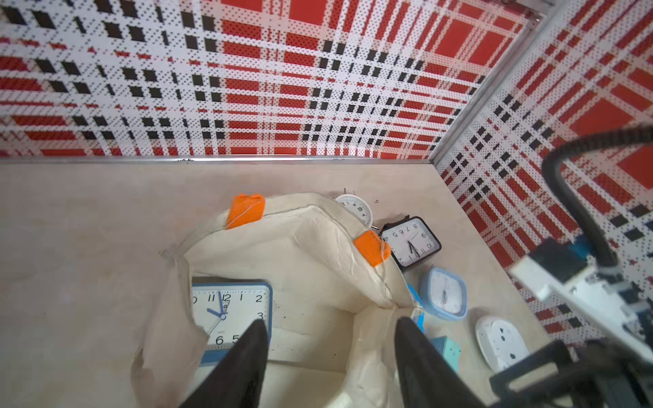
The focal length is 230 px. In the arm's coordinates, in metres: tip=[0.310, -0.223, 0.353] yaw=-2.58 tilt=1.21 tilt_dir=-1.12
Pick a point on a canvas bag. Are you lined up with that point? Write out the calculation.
Canvas bag: at (318, 340)
Spot straight below the gripper: (267, 394)
Error right in the image ≈ 0.075 m
Error up in the image ≈ 0.070 m
Image right, in the arm's axes = (cos(yaw), sin(yaw)) = (cos(-2.58), sin(-2.58)) = (-0.846, -0.533)
Image up, in the arm's axes = (-sin(yaw), cos(yaw)) = (0.533, -0.846)
Move = error right · image right + error up · image up = 0.075 · (-0.846, -0.533) + 0.070 · (0.533, -0.846) = (-0.026, -0.099) m
Target = tip + move = (0.310, -0.223) + (-0.026, -0.099) = (0.284, -0.322) m
Length of the move = √((-0.026)² + (-0.099)²) = 0.102 m
Lined up (within 0.02 m)? 0.102 ≥ 0.02, so no
